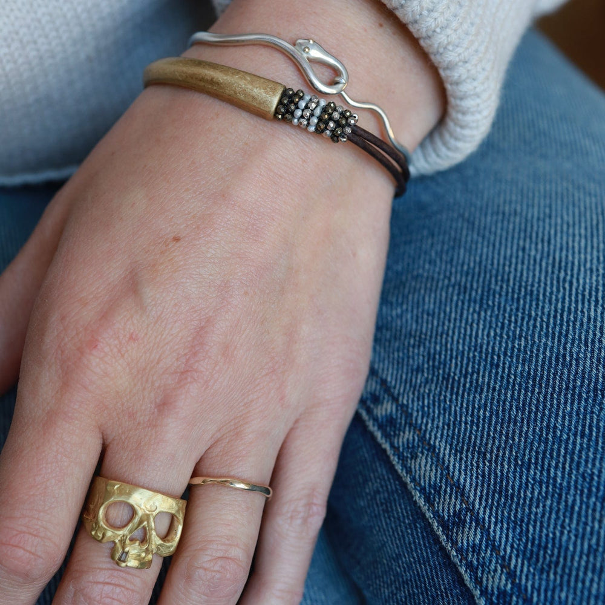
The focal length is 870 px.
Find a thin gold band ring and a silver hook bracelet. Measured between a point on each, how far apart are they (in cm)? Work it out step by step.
Thin gold band ring: at (232, 484), depth: about 19.2 cm
Silver hook bracelet: at (304, 62), depth: about 19.7 cm
Difference in the image plane: about 9.6 cm
Depth difference = 19.7 - 19.2 = 0.5 cm
Straight-line distance = sqrt(difference in the image plane^2 + depth difference^2) = sqrt(9.6^2 + 0.5^2) = 9.6 cm
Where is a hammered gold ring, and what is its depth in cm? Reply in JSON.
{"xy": [137, 523], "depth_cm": 18.3}
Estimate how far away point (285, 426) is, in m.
0.20
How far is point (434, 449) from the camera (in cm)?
20.1
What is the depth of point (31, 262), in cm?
21.0
